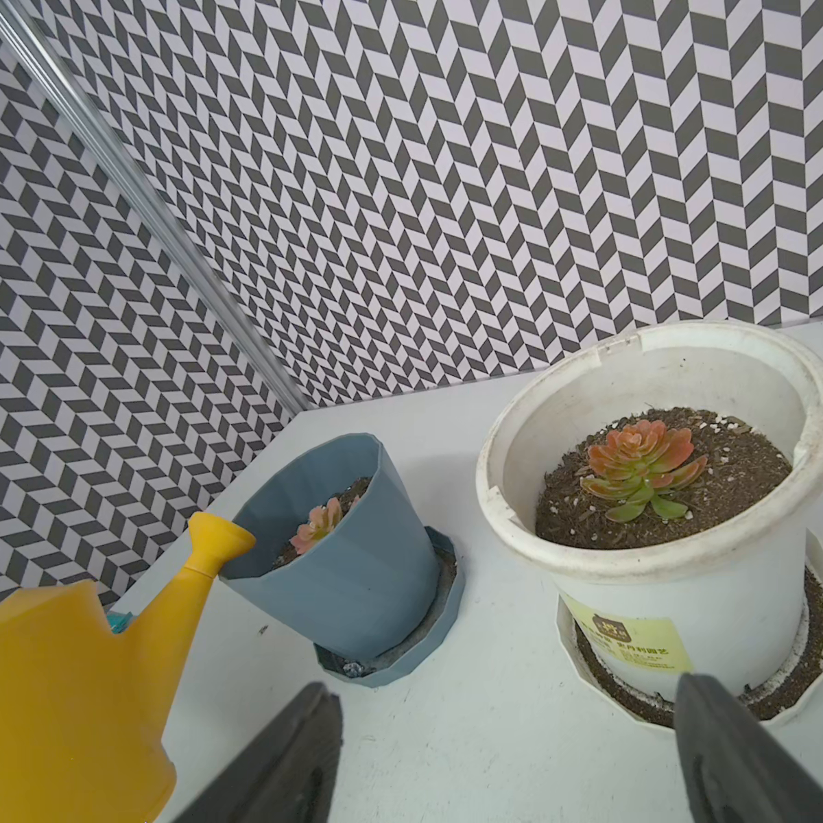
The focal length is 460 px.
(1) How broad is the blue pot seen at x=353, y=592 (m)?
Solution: 0.160 m
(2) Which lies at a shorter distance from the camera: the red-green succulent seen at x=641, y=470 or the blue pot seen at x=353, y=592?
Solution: the red-green succulent
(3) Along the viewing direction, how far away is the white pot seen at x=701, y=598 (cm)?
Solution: 18.0 cm
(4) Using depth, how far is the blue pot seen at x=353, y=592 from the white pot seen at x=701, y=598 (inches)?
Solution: 8.2 in
